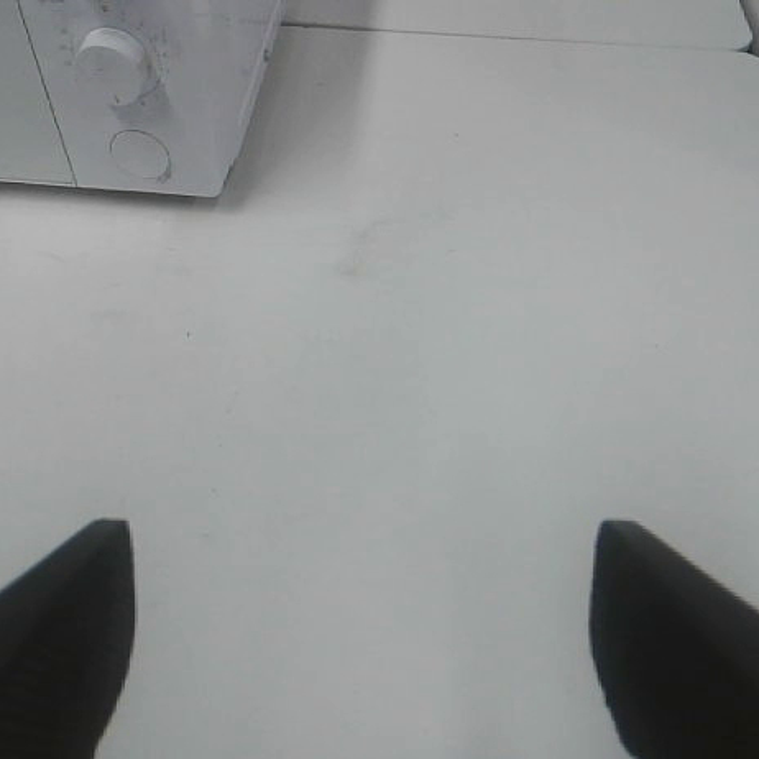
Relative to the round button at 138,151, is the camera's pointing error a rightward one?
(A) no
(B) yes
(B) yes
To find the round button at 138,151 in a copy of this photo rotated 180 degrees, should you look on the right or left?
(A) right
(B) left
(A) right
